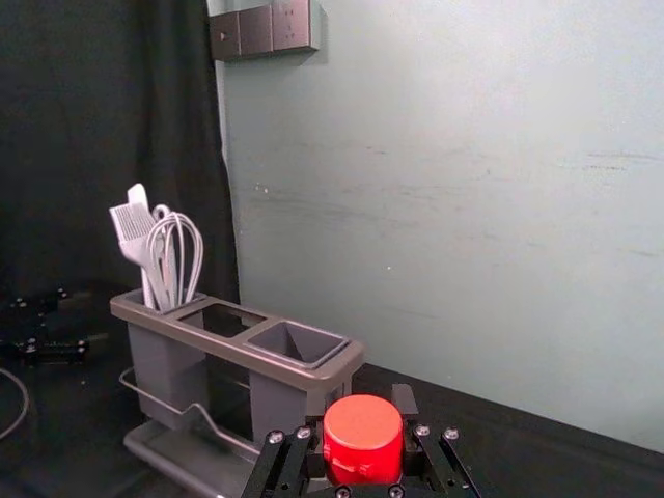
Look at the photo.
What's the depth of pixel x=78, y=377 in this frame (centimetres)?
Approximately 52.0 centimetres.
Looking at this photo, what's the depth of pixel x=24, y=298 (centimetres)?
Approximately 43.8 centimetres.
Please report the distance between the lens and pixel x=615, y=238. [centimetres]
Approximately 62.7 centimetres.
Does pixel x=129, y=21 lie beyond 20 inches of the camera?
Yes.
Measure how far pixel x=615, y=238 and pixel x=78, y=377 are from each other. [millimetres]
Approximately 793 millimetres.
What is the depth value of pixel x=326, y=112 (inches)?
Approximately 32.5 inches.
